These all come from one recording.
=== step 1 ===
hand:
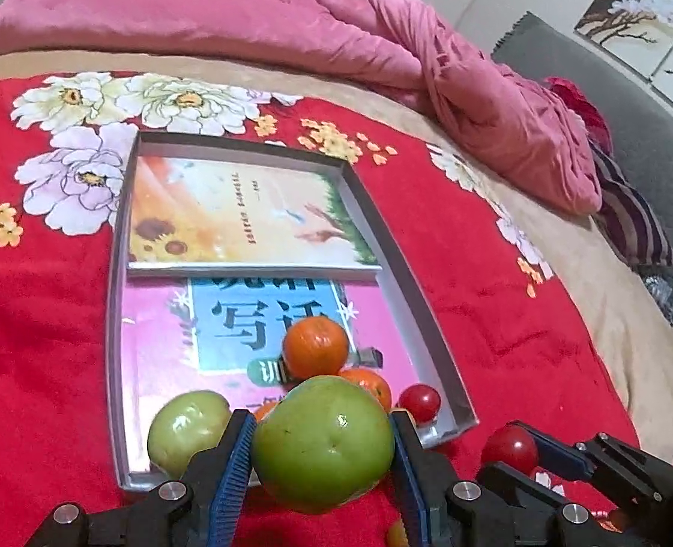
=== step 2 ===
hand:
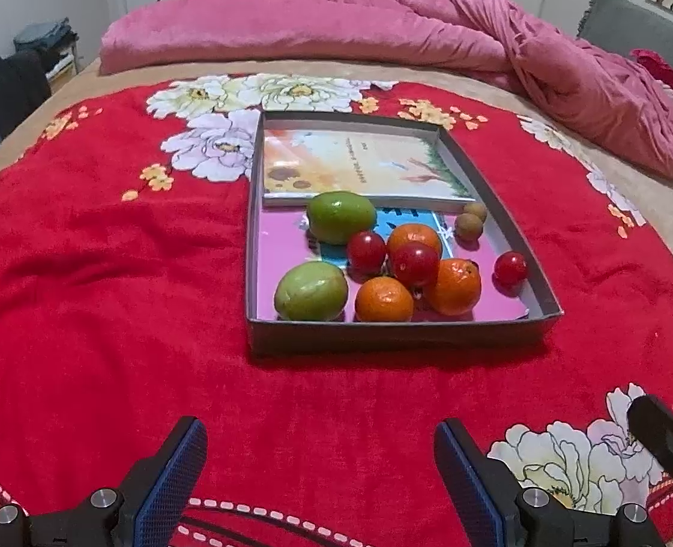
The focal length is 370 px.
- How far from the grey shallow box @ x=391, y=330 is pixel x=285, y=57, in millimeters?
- 675 millimetres.
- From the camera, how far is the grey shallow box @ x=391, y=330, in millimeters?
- 219 millimetres.
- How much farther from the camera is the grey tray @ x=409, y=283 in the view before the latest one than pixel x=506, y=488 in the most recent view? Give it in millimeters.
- 238 millimetres.
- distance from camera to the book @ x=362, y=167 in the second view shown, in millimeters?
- 374 millimetres.
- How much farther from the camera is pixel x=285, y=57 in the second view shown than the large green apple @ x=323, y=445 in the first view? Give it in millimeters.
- 586 millimetres.
